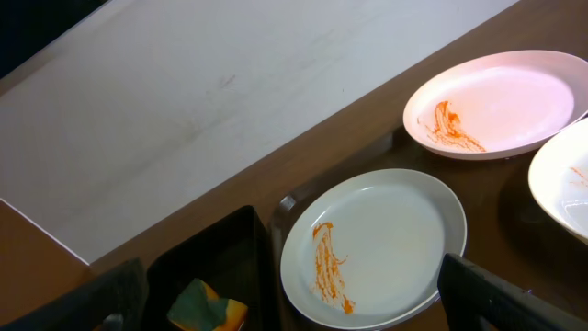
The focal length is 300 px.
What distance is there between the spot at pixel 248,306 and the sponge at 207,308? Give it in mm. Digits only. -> 44
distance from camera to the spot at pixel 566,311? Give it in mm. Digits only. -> 186
